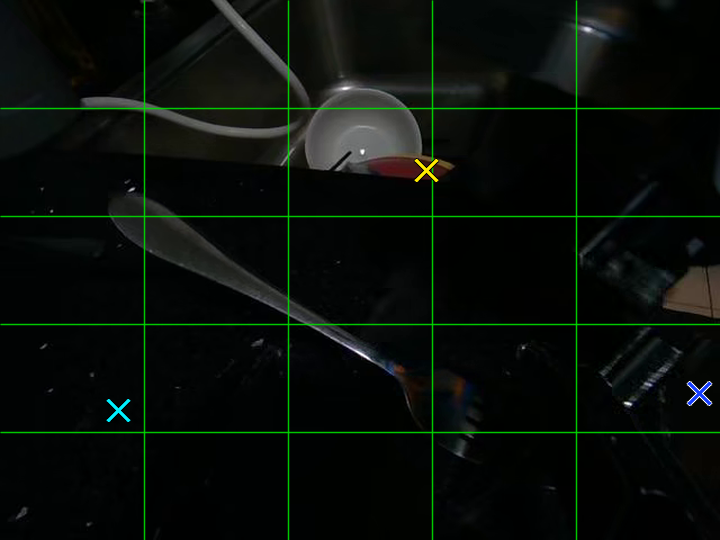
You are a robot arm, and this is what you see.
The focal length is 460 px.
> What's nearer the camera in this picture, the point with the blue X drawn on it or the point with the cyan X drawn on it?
The point with the blue X drawn on it is closest.
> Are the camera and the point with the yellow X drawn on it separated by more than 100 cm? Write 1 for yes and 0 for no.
0
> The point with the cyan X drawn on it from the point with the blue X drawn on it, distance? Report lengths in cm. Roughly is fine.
I get 19 cm.
